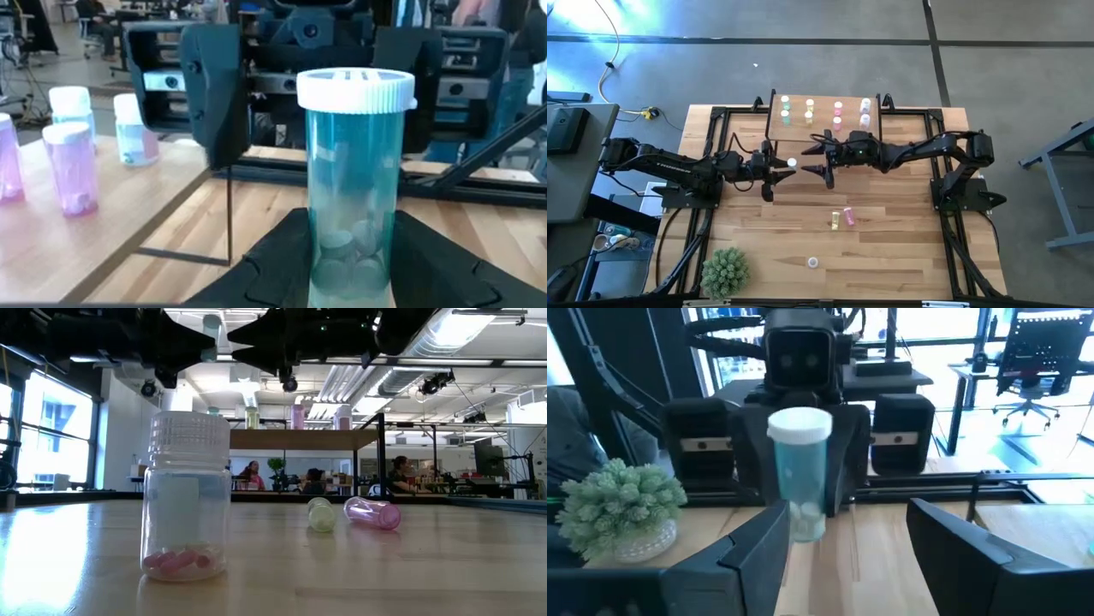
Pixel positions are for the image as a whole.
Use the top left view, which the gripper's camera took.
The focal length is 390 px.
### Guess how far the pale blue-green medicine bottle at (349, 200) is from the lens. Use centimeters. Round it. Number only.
9

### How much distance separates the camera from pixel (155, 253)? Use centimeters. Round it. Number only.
49

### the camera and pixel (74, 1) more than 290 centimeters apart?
yes

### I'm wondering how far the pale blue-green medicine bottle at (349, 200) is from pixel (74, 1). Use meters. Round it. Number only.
6.06

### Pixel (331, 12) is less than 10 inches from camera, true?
yes

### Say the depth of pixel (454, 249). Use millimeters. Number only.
76

